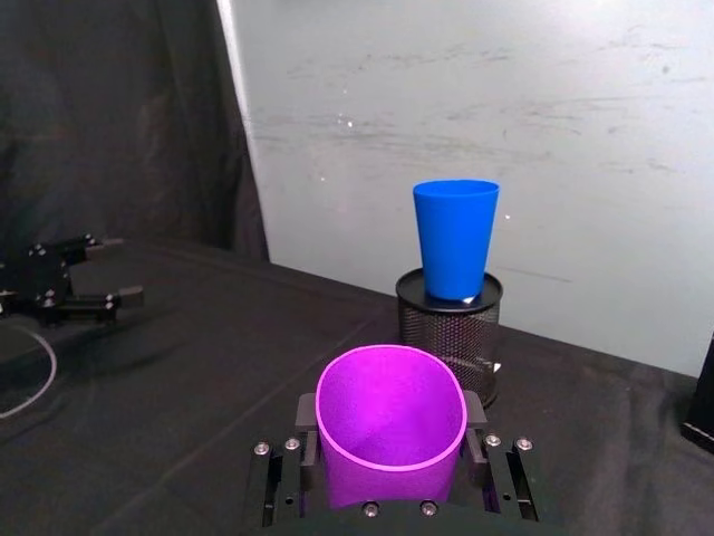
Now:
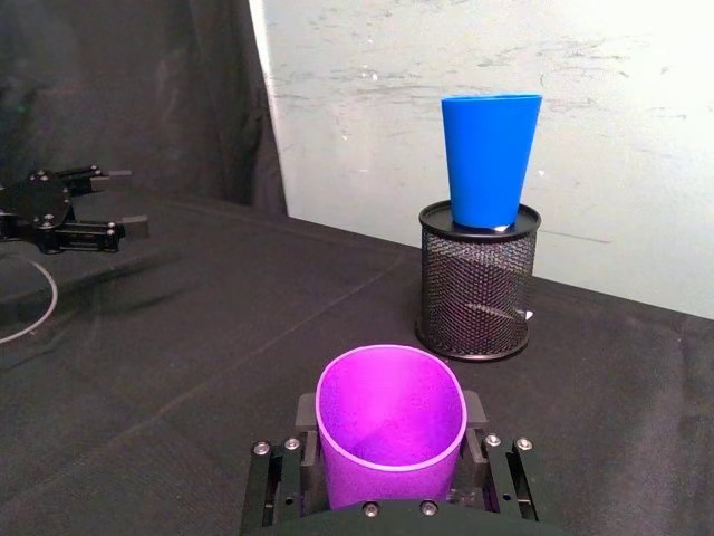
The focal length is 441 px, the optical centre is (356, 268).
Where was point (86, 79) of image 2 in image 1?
[69, 129]
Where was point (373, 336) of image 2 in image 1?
hidden
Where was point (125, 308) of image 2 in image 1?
[119, 368]
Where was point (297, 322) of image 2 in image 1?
[285, 379]
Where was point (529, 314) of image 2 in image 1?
[497, 366]
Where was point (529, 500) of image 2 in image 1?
on the gripper
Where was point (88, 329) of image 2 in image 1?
[85, 393]
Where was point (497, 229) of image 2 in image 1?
[464, 301]
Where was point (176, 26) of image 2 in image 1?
[158, 75]
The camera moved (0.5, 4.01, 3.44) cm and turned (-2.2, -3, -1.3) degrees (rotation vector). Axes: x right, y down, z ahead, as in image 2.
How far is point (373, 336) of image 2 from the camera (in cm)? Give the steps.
Match in image 1: hidden, so can't triangulate
Depth ≈ 35.5 cm
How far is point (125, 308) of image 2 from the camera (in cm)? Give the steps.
Match in image 1: (119, 368)
Lens distortion: small
Corrected for the turn = (119, 368) rotated by (2.2, 3, 1.3) degrees = (148, 343)
Parallax in y = 343 - 308 = 35 px
Pixels from centre = 343 - 268 = 75 px
Depth = (focal length · move down - pixels from centre · move ahead) / parallax = (441 · 4.01 - 75 · 3.44) / 35 = (1768.41 - 258) / 35 = 1510.41 / 35 = 43.2 cm
